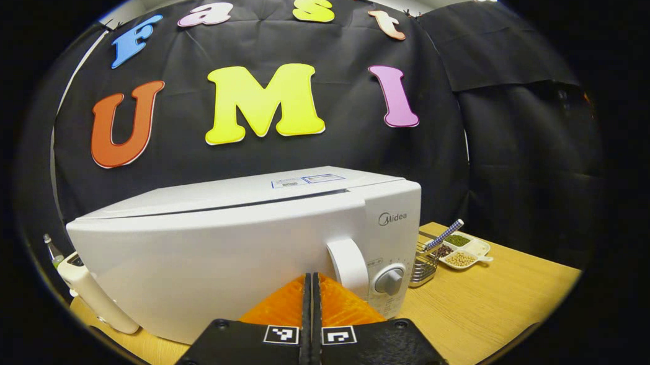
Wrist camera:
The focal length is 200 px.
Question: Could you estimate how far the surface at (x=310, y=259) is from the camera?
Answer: approximately 5.3 inches

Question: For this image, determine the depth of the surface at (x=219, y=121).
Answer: approximately 18.8 inches

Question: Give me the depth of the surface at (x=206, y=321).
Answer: approximately 4.5 inches

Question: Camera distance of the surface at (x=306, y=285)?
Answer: approximately 4.5 inches

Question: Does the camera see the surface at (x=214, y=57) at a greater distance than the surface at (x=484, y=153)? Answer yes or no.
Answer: no

